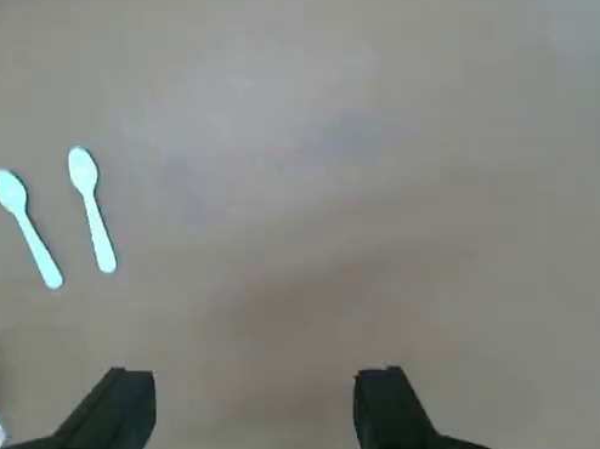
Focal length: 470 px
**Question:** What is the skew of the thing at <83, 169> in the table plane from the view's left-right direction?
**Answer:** ~80 degrees

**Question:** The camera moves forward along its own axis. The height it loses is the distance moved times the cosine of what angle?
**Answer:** ~9 degrees

